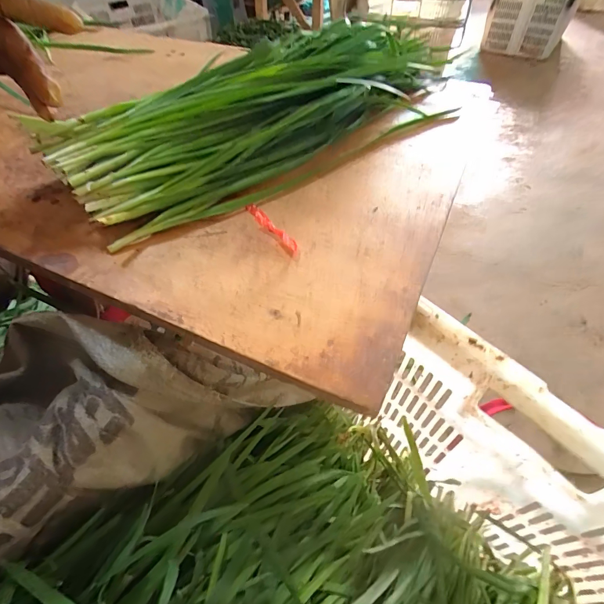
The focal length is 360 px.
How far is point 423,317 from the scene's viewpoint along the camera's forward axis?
315 millimetres

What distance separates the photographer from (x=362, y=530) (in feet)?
1.171

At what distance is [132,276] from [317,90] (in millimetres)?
247

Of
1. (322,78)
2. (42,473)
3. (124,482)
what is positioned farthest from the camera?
(322,78)

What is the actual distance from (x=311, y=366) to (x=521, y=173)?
5.216ft

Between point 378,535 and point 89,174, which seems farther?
point 378,535

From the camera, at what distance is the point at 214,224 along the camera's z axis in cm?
29.3

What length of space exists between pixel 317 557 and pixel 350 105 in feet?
1.456

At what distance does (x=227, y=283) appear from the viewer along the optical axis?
258 mm

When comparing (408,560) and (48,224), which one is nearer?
(48,224)

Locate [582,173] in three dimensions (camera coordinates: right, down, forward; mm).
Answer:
(1118, -514, 1444)

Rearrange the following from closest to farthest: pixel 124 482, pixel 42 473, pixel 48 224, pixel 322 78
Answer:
1. pixel 42 473
2. pixel 124 482
3. pixel 48 224
4. pixel 322 78

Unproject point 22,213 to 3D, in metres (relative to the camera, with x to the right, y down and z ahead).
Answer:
(-0.238, -0.075, 0.305)

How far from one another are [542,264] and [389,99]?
0.893 meters

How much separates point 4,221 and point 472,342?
40.2 cm

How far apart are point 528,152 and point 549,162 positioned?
9.7 cm

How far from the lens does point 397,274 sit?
263mm

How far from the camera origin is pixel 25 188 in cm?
32.7

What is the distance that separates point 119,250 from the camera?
27.5cm

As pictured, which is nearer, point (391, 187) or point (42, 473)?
point (42, 473)

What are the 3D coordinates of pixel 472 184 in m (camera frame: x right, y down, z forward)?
(0.640, -0.443, 1.359)

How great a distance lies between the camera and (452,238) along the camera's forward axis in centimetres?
115.7

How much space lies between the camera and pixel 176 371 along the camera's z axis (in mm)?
262
